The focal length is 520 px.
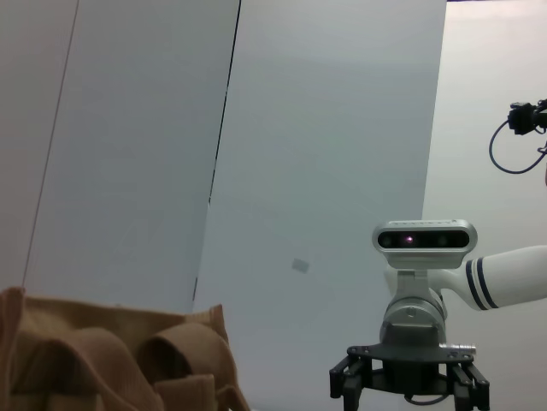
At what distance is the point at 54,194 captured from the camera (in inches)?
26.42

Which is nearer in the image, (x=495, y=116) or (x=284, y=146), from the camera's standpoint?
(x=284, y=146)

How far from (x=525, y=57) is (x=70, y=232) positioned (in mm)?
2102

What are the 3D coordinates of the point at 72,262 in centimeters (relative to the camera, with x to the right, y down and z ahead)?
(-26.5, 7.4, 71.0)

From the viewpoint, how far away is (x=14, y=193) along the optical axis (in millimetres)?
618

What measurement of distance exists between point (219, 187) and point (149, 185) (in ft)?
0.677

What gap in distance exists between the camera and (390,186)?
0.952m

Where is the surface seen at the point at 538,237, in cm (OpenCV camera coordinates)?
(105.9, 11.7, 205.6)

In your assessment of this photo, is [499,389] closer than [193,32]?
No

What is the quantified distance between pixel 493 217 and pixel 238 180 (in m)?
1.459

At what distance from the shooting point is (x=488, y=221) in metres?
2.115

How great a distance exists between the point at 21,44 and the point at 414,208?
66.6 cm

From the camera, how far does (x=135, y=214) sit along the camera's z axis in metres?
0.821

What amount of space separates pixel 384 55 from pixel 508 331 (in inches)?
60.88

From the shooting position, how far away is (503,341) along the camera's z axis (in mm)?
2097

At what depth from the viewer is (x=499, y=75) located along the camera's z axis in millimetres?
2197

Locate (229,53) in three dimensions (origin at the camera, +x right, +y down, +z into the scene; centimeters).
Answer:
(-7.8, -31.2, 105.7)

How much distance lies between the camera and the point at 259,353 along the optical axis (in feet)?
3.167

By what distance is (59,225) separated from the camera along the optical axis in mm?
685

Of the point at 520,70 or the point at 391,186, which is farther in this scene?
the point at 520,70

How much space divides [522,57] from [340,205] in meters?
1.657
